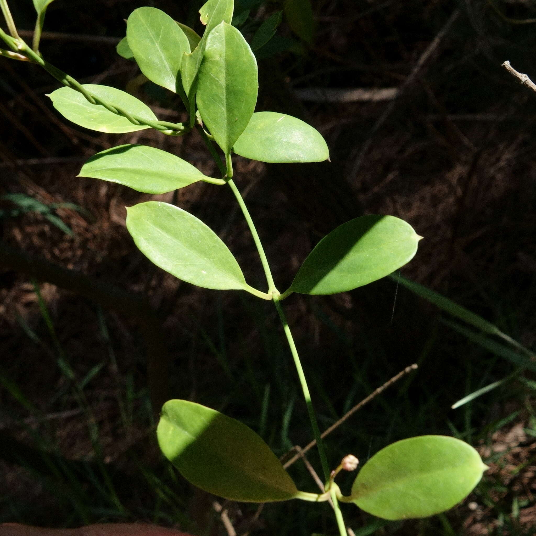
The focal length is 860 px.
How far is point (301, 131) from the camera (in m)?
0.34
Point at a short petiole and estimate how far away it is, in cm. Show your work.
Position in the image: (313, 497)
Endpoints: (296, 496), (329, 497)
Span in the image = sqrt((329 - 296)^2 + (497 - 496)^2) = 33 px
Real span ≈ 1.2 cm
Depth = focal length * real span / span in the image = 860 * 1.2 / 33 = 31.3 cm
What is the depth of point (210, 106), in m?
0.32
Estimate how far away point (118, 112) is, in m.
0.34
